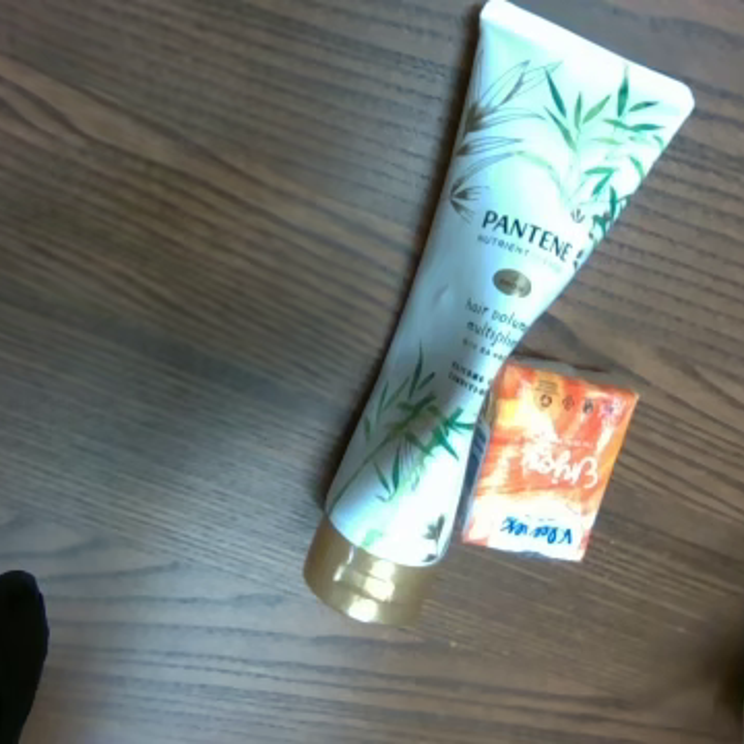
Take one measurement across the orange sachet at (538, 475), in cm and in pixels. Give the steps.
Physical size ≈ 7.4 cm
Edge pixels: (515, 552), (571, 372)
Size in the image = sqrt((571 - 515)^2 + (552 - 372)^2) = 189 px
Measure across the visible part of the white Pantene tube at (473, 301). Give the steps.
Physical size ≈ 18.4 cm
Edge pixels: (358, 547), (594, 43)
Size in the image = sqrt((594 - 358)^2 + (547 - 43)^2) = 557 px
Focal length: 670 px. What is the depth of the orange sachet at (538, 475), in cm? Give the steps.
Distance = focal length * physical size / size in the image = 670 * 7.4 / 189 = 26.2 cm
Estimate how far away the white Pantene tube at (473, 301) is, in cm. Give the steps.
Distance = focal length * physical size / size in the image = 670 * 18.4 / 557 = 22.1 cm
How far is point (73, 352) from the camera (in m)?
0.250
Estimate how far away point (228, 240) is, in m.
0.243
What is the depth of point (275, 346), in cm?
25.7
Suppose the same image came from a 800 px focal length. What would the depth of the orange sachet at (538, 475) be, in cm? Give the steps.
Distance = focal length * physical size / size in the image = 800 * 7.4 / 189 = 31.3 cm
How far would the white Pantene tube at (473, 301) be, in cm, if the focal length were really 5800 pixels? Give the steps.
Distance = focal length * physical size / size in the image = 5800 * 18.4 / 557 = 191.6 cm
